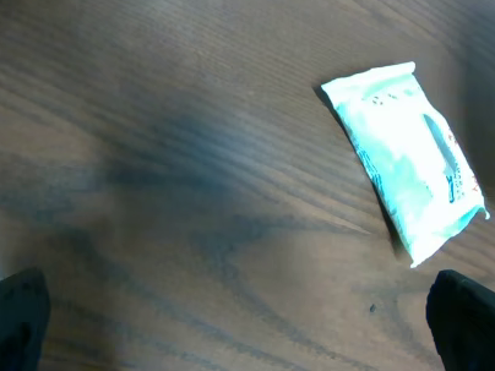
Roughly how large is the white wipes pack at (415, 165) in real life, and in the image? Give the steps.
Physical size ≈ 11.9 cm
Edge pixels: (368, 71), (451, 237)
Size in pixels = √((451 − 368)² + (237 − 71)²) = 186 px
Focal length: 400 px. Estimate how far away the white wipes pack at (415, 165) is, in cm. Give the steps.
Depth = focal length × physical size / size in pixels = 400 × 11.9 / 186 = 25.6 cm
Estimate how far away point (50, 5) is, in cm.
21.1
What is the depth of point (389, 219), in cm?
25.4
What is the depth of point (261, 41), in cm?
26.2
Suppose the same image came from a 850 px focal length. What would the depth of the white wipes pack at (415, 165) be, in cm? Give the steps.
Depth = focal length × physical size / size in pixels = 850 × 11.9 / 186 = 54.4 cm
